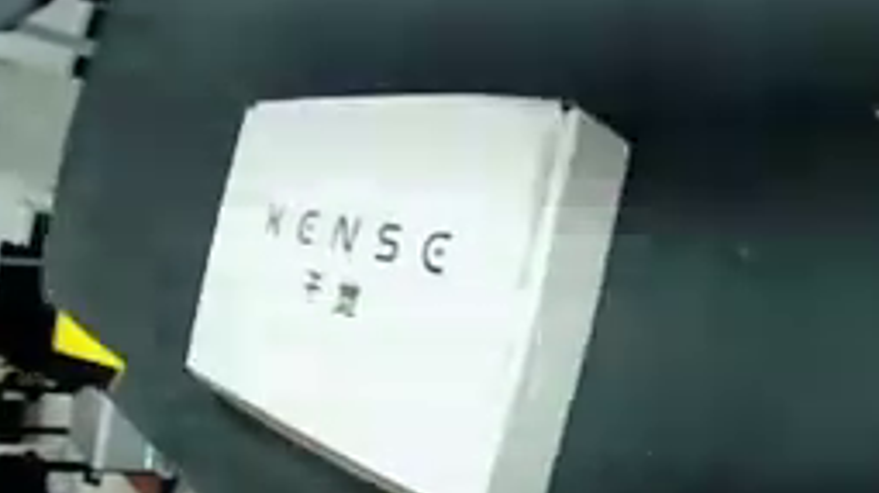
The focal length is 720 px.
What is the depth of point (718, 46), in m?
0.235
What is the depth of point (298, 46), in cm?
41.9
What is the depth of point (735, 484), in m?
0.211
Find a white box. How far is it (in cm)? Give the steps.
Location: (401, 284)
Edges: (355, 472), (448, 97)
Size in the image = sqrt((448 - 355)^2 + (472 - 97)^2) = 386 px
Physical size ≈ 15.0 cm
Depth = focal length * physical size / size in the image = 720 * 15.0 / 386 = 28.0 cm
